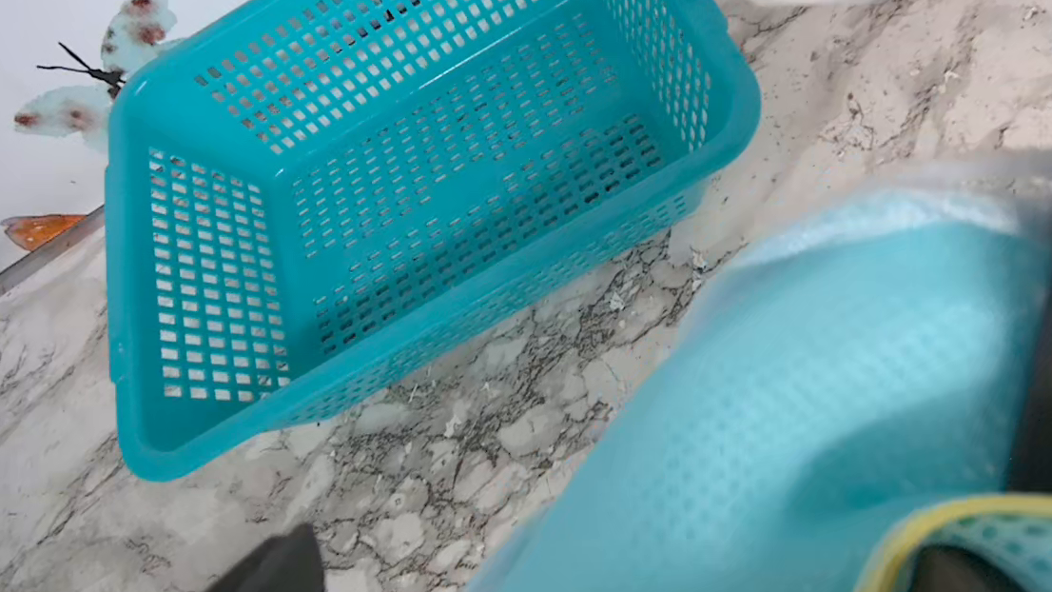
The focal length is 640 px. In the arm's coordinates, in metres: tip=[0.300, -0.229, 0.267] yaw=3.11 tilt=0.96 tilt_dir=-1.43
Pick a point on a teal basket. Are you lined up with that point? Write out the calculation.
Teal basket: at (478, 99)
Where the gripper would land if it went straight down: (735, 560)
Gap right in the image: about -0.160 m
Gap up in the image: about 0.282 m
Image right, in the arm's axes = (cos(yaw), sin(yaw)) = (cos(3.11), sin(3.11)) = (-1.000, 0.032)
Image up, in the arm's axes = (-sin(yaw), cos(yaw)) = (-0.032, -1.000)
Move = gap right * image right + gap up * image up = -0.160 * (-1.000, 0.032) + 0.282 * (-0.032, -1.000) = (0.151, -0.287) m
Target = tip + move = (0.300, -0.229) + (0.151, -0.287) = (0.451, -0.516) m
Distance to move = sqrt(0.151^2 + (-0.287)^2) = 0.324 m
Lined up (within 0.02 m)? 0.324 >= 0.02, so no
